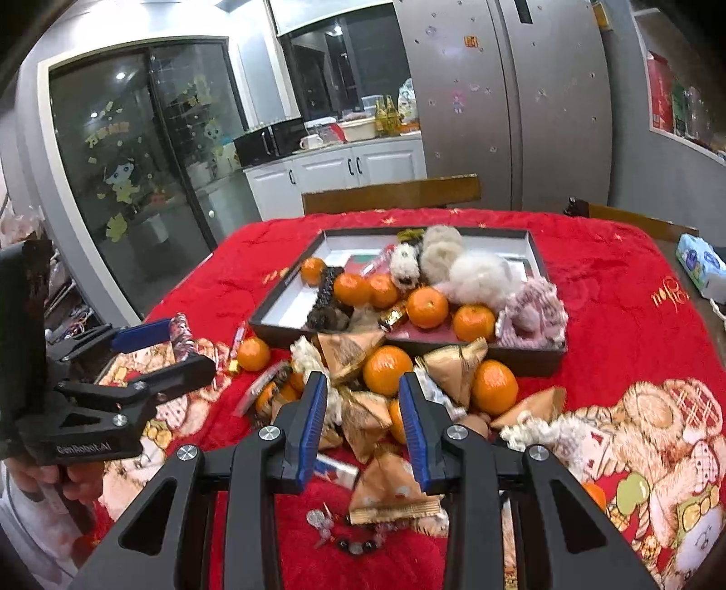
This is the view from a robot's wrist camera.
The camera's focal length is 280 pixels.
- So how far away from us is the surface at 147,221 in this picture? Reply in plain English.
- Maybe 1.250 m.
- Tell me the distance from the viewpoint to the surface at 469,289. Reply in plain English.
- Approximately 0.230 m.
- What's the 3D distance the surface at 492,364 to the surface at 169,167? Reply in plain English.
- Close to 1.959 m.
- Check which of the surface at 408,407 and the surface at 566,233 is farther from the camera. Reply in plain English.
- That would be the surface at 566,233.
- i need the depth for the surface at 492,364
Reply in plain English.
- The depth is 0.192 m.
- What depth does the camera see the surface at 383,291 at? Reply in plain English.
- Looks like 0.294 m.
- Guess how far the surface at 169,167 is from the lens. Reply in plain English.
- Roughly 1.298 m.
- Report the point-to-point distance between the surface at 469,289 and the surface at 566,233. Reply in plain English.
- About 0.305 m.
